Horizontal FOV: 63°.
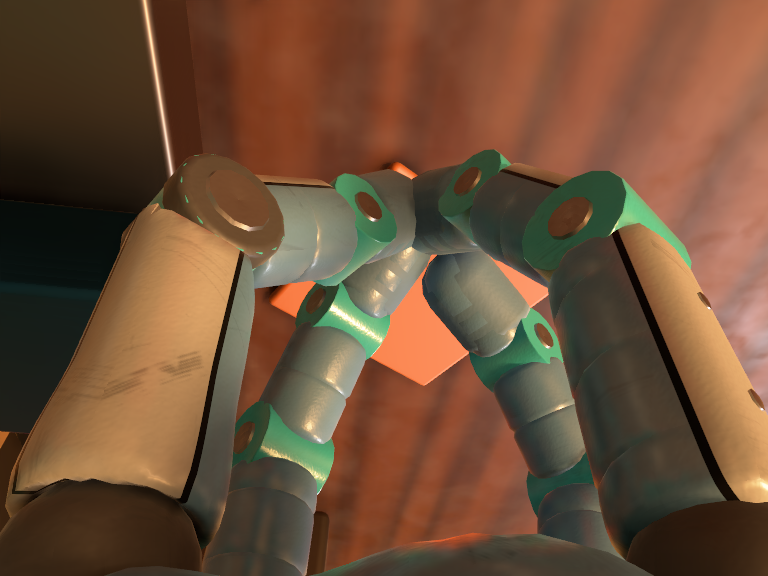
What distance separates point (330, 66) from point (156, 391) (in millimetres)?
265

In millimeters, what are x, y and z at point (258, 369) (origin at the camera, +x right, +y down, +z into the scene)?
(-90, 58, 446)

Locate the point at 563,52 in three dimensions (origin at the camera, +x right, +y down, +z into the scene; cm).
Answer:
(8.2, -10.7, 28.4)

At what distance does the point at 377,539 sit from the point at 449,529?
0.07 m

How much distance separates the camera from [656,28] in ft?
0.90

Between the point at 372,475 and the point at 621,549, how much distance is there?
0.51 meters

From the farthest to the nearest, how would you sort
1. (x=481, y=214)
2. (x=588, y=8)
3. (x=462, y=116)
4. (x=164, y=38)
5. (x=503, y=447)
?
(x=503, y=447) → (x=462, y=116) → (x=588, y=8) → (x=164, y=38) → (x=481, y=214)

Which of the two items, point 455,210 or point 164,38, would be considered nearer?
point 455,210

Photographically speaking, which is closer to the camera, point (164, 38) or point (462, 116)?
point (164, 38)

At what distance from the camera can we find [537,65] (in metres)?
0.29

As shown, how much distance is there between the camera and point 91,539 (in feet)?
0.14

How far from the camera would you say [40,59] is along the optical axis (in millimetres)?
228

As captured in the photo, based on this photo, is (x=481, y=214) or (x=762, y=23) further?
(x=762, y=23)

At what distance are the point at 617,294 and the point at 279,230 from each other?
0.132ft

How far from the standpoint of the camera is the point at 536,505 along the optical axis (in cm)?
11.4

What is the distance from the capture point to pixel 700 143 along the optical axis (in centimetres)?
31.2

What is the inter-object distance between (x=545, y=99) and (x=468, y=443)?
11.54 inches

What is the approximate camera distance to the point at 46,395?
0.893ft

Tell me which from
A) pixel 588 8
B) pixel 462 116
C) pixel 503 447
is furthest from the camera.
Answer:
pixel 503 447

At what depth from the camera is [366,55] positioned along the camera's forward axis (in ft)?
0.95

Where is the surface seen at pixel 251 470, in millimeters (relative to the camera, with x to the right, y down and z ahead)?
(-22, 30, 103)

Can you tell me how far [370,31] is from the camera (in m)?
0.28

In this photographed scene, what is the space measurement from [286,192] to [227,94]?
242mm
